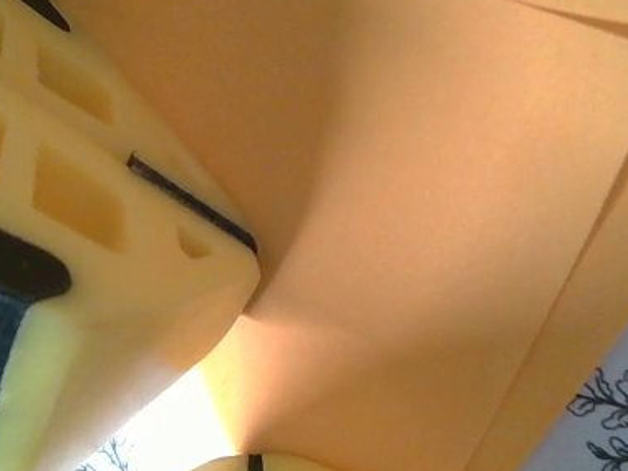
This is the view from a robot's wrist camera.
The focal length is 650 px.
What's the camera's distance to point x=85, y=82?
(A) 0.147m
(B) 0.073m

B

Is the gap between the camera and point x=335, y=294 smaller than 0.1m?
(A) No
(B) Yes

B

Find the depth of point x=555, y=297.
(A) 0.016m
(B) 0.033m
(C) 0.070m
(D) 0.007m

C

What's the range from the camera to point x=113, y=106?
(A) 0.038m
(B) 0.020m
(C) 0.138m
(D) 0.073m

D

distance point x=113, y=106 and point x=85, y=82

0.005m

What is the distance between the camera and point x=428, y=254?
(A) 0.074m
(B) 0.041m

A

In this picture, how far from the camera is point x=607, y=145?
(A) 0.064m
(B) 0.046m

A

